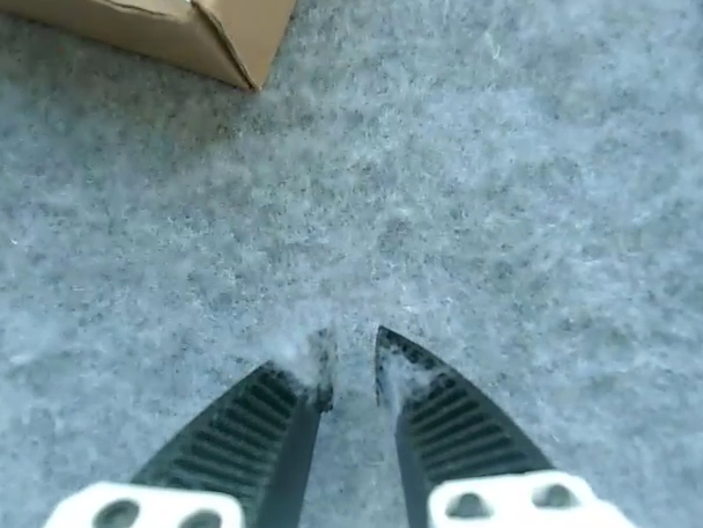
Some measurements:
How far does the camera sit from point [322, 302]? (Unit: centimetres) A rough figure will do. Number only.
13
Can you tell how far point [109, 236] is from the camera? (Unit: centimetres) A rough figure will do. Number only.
14
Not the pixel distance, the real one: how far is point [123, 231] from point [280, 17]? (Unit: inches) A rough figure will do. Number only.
3
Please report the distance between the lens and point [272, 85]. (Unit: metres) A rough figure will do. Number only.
0.14
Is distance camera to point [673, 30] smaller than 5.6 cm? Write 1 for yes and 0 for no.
0
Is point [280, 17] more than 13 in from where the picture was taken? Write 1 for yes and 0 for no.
0
